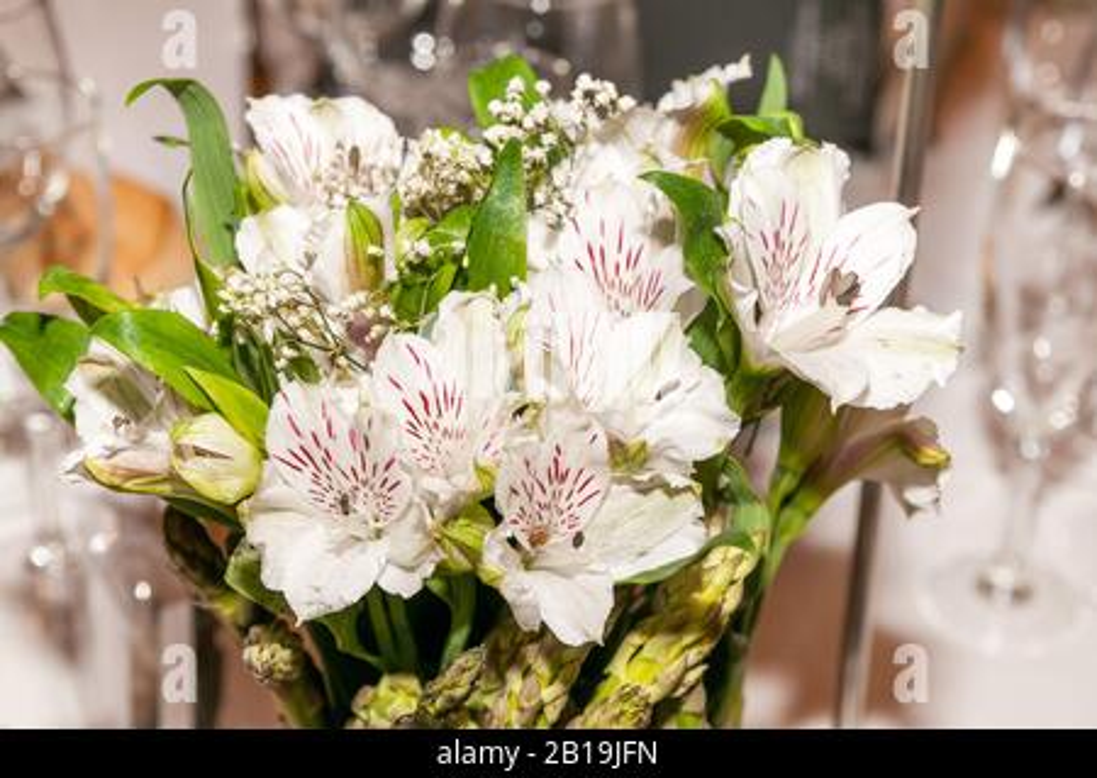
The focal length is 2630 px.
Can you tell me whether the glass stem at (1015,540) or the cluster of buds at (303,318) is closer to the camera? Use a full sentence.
In the comparison between the glass stem at (1015,540) and the cluster of buds at (303,318), the closer to the camera is the cluster of buds.
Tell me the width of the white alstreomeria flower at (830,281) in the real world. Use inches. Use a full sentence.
The real-world width of the white alstreomeria flower at (830,281) is close to 2.2 inches.
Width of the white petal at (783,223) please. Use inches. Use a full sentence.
A gripper closing on the white petal at (783,223) needs an opening of about 1.1 inches.
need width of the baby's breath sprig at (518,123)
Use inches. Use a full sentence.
From the image, the width of the baby's breath sprig at (518,123) is estimated at 1.6 inches.
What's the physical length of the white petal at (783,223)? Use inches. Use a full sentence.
At full length, the white petal at (783,223) measures close to 2.0 inches.
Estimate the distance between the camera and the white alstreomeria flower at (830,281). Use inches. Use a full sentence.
The white alstreomeria flower at (830,281) lies at roughly 29.4 inches from the camera.
